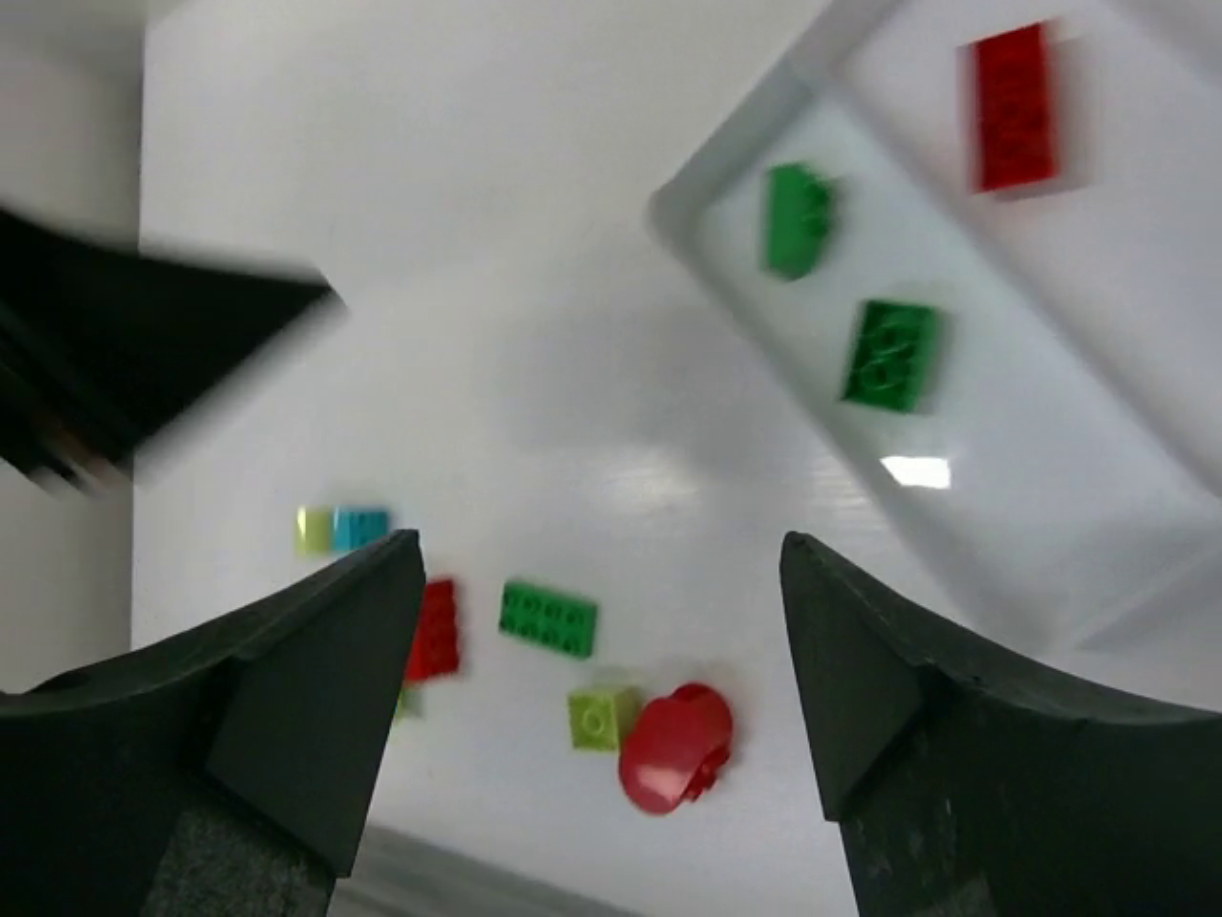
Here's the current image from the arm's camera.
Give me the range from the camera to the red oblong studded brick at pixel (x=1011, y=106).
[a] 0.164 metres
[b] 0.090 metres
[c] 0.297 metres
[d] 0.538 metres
[c] 0.297 metres
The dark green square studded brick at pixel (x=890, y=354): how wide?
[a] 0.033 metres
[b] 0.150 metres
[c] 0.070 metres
[a] 0.033 metres
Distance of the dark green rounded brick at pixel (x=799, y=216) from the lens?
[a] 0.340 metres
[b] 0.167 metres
[a] 0.340 metres
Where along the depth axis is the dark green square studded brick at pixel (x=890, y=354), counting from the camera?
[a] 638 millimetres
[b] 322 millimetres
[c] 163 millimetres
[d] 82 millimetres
[b] 322 millimetres
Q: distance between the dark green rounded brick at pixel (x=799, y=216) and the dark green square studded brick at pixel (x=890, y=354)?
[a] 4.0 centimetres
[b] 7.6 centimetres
[b] 7.6 centimetres
